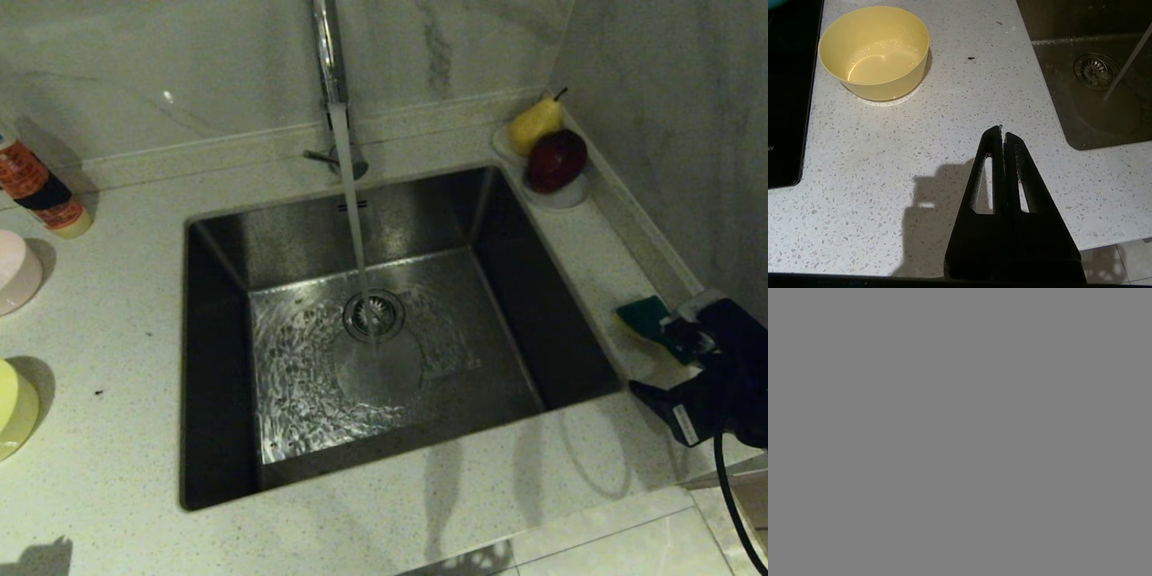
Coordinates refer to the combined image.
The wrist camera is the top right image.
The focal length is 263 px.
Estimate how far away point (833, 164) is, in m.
0.280
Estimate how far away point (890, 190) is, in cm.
27.2
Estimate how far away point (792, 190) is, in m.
0.267
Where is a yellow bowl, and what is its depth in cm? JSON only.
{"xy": [874, 51], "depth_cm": 34.8}
